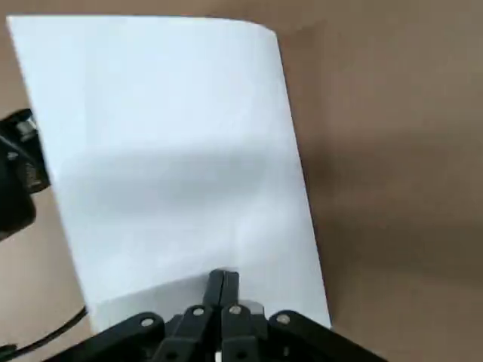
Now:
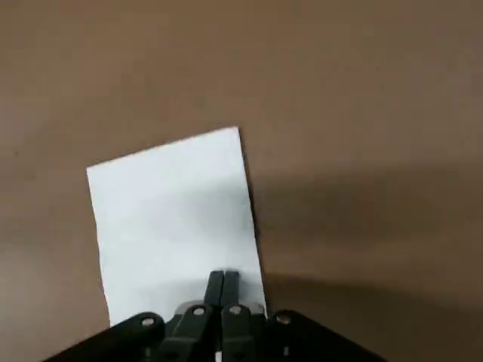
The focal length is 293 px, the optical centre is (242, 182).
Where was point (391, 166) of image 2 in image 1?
[391, 44]
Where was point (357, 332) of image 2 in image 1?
[368, 177]
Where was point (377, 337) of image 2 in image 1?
[383, 177]
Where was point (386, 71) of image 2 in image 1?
out of view
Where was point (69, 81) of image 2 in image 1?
hidden
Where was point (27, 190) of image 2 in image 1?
hidden
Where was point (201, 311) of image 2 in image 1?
on the gripper
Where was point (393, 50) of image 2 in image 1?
out of view
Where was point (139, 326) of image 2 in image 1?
on the gripper
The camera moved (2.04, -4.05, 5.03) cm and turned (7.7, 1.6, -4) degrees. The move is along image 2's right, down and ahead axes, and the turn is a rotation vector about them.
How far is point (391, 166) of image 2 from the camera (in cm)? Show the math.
In image 1: (391, 44)
Lens distortion: small
Without the rotation = (391, 44) rotated by (-7.7, -1.6, 4) degrees = (381, 101)
Shift in y = 101 - 166 = -65 px
Pixels from centre = 101 - 182 = -81 px
Depth = (focal length * move down - pixels from centre * move ahead) / shift = (293 * (-4.05) - (-81) * 5.03) / (-65) = (-1186.65 - (-407.43)) / (-65) = -779.22 / (-65) = 12.0 cm
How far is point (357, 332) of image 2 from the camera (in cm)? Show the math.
In image 1: (368, 177)
Lens distortion: small
Without the rotation = (368, 177) rotated by (-7.7, -1.6, 4) degrees = (358, 225)
Shift in y = 225 - 332 = -107 px
Pixels from centre = 225 - 182 = 43 px
Depth = (focal length * move down - pixels from centre * move ahead) / shift = (293 * (-4.05) - 43 * 5.03) / (-107) = (-1186.65 - 216.29) / (-107) = -1402.94 / (-107) = 13.1 cm
